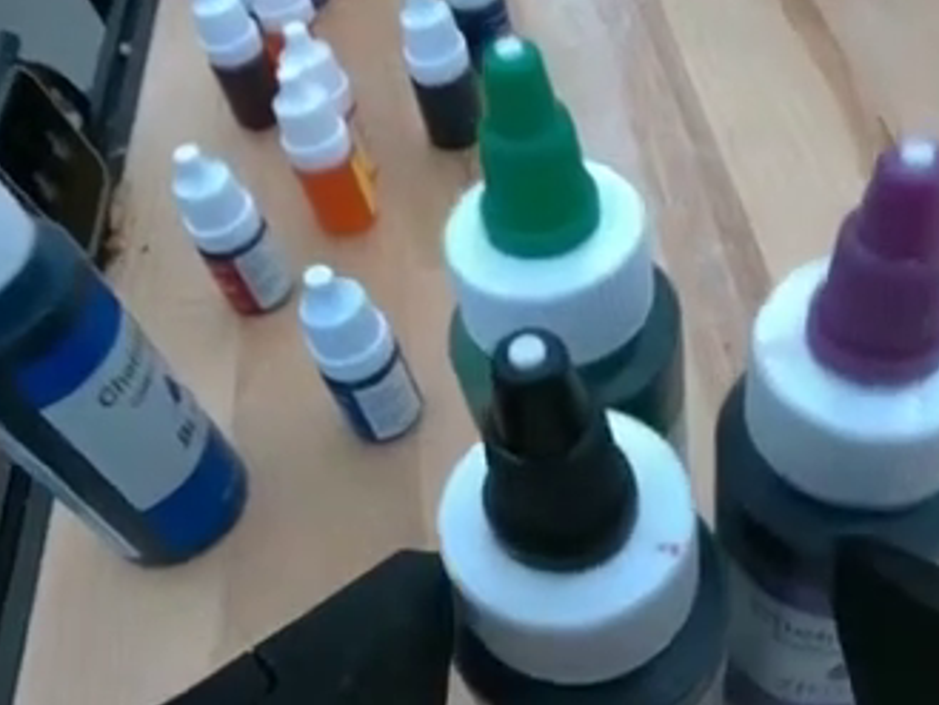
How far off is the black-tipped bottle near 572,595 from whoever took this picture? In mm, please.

approximately 93 mm

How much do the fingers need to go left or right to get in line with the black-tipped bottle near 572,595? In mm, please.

9 mm left

